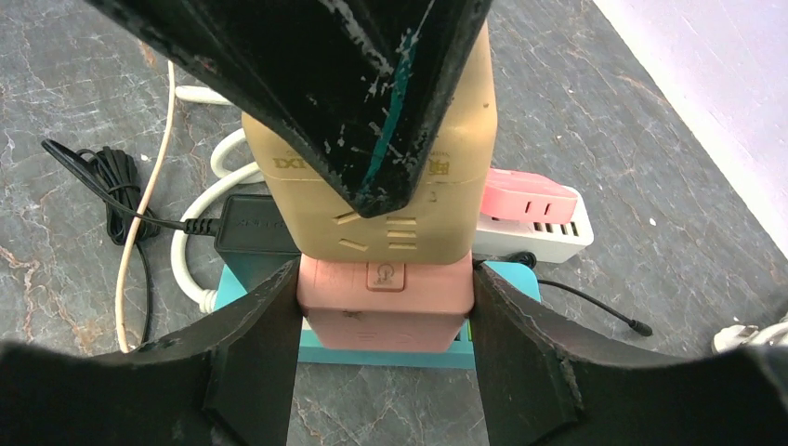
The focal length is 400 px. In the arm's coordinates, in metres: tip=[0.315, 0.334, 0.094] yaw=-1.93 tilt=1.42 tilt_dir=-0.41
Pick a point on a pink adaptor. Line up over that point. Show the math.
Pink adaptor: at (381, 307)
Spot straight below the gripper: (387, 269)
Offset right in the image ≈ -0.007 m
Offset up in the image ≈ -0.020 m
Image right, in the arm's axes = (cos(yaw), sin(yaw)) = (cos(-1.93), sin(-1.93)) = (-0.352, -0.936)
Image up, in the arm's axes = (-sin(yaw), cos(yaw)) = (0.936, -0.352)
Move = offset right × image right + offset up × image up = -0.007 × (-0.352, -0.936) + (-0.020) × (0.936, -0.352) = (-0.016, 0.014) m
Goal = tip + move = (0.315, 0.334) + (-0.016, 0.014) = (0.299, 0.348) m
Distance to move = √((-0.016)² + 0.014²) = 0.021 m
Lined up already (within 0.02 m)? 0.021 ≥ 0.02, so no
